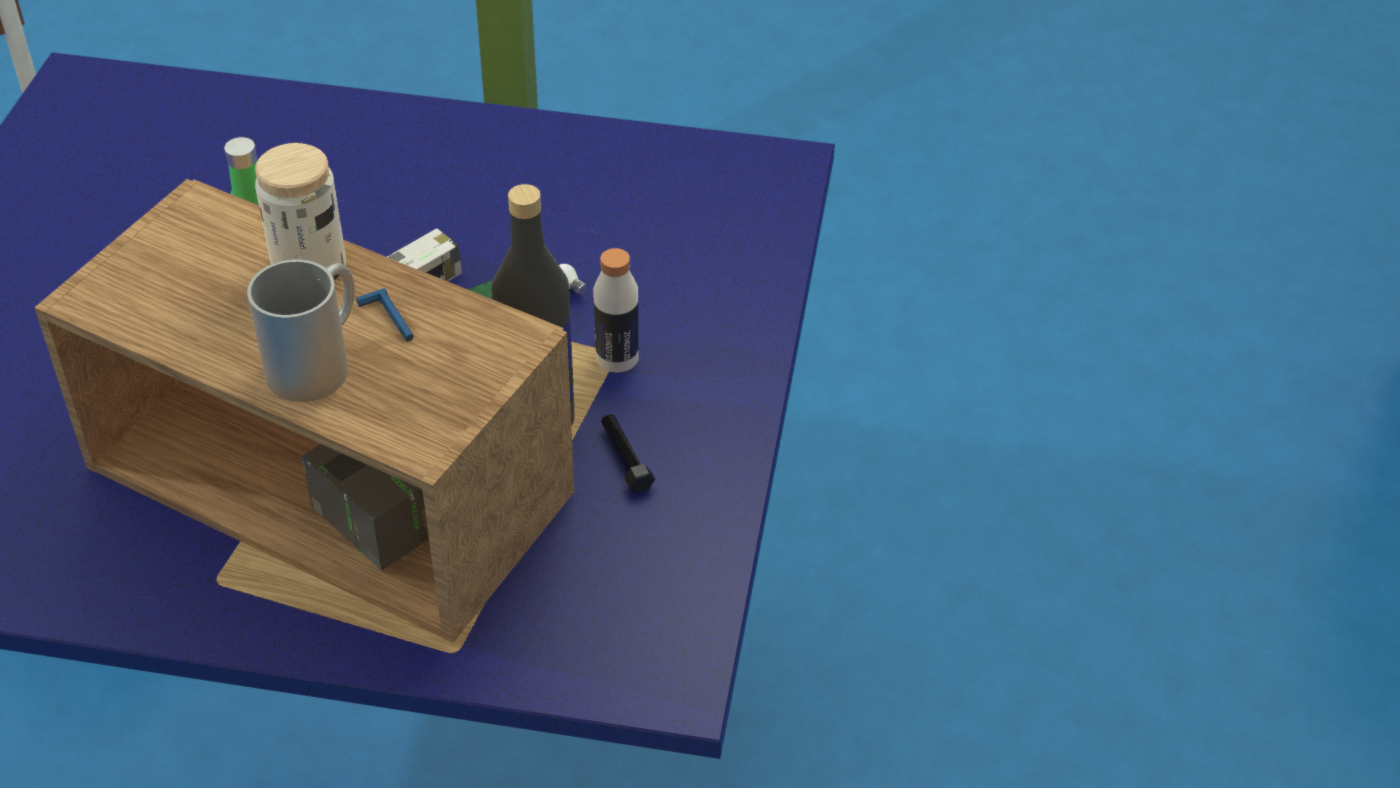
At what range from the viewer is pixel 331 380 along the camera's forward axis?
1.665 meters

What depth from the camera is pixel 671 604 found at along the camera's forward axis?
5.892 ft

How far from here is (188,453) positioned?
1906 millimetres

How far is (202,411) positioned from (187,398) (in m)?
0.027

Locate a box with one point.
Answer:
(366,505)

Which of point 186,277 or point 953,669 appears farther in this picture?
point 953,669

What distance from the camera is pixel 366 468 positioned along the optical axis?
70.62 inches

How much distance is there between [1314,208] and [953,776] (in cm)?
155.5

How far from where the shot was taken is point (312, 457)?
180.3 centimetres

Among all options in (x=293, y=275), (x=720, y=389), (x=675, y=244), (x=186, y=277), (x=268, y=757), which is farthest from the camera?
(x=268, y=757)

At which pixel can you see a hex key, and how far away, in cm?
(389, 309), 174.1 cm

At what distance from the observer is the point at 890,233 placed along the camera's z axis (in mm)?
3601

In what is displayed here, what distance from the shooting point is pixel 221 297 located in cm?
176.1

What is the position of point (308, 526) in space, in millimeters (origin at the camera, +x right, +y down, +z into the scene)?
(-386, 130, 1841)

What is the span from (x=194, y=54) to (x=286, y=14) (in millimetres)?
230

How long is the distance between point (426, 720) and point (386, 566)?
1.053 metres

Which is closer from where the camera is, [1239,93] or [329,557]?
[329,557]

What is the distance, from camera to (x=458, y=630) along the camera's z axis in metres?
1.760

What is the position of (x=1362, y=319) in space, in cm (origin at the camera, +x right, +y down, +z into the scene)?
(122.4, -13.8, 345.3)
